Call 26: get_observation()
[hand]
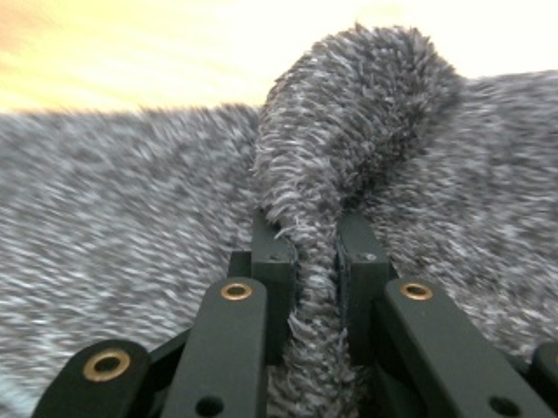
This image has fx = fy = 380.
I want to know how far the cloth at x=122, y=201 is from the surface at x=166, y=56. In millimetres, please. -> The distance is about 81 millimeters.
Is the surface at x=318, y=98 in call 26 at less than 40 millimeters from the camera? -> No.
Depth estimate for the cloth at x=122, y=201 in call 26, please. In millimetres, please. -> 151 millimeters.
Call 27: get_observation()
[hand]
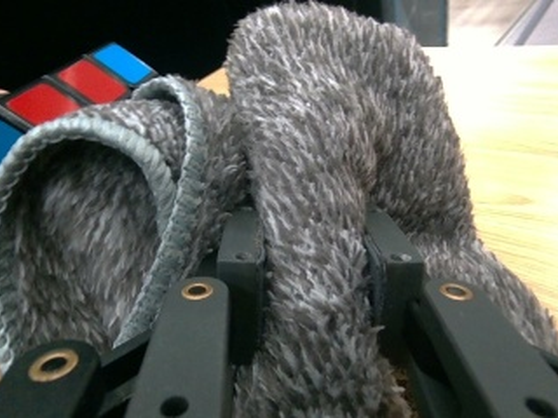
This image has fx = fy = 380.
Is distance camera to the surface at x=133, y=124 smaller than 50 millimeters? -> No.
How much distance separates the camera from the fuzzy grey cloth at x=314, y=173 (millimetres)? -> It's 84 millimeters away.
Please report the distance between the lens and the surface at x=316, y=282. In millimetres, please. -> 76 millimeters from the camera.
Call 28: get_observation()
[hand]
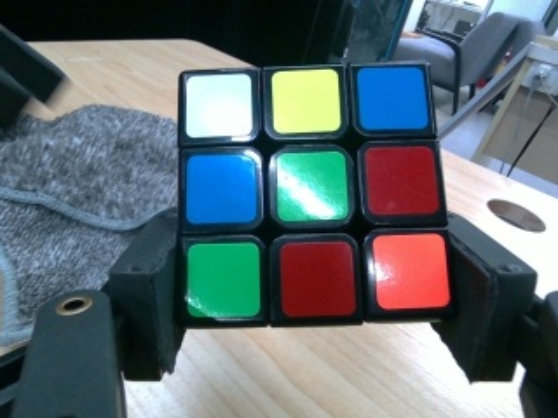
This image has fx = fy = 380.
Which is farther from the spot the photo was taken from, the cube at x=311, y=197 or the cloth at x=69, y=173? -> That's the cloth.
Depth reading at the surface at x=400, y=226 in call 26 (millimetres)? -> 125 millimeters.
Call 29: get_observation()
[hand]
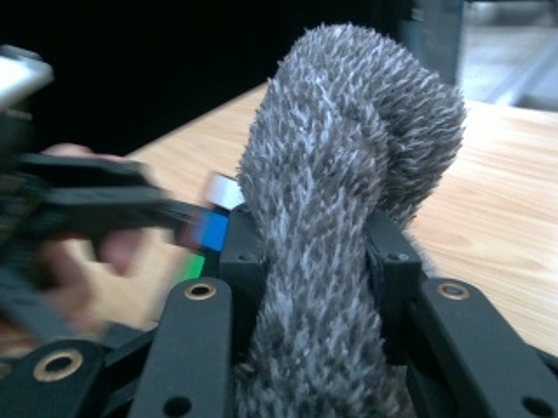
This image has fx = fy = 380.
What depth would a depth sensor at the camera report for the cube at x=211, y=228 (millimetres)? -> Maybe 171 millimeters.
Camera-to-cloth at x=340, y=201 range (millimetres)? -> 83 millimeters.
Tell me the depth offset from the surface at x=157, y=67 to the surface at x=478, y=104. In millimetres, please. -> About -588 millimeters.
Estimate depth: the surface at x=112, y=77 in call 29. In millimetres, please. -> It's roughly 938 millimeters from the lens.
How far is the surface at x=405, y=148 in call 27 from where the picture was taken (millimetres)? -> I'd estimate 103 millimeters.
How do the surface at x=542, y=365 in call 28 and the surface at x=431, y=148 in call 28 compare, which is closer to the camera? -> Closer: the surface at x=542, y=365 in call 28
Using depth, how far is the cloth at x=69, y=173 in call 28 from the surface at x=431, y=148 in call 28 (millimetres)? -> Around 178 millimeters.
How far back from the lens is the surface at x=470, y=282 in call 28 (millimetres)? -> 74 millimeters from the camera.
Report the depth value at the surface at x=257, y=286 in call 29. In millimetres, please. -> 77 millimeters.
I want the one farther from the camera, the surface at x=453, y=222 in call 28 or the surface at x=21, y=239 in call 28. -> The surface at x=21, y=239 in call 28 is further.
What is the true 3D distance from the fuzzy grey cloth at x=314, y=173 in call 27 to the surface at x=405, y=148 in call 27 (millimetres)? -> About 34 millimeters apart.
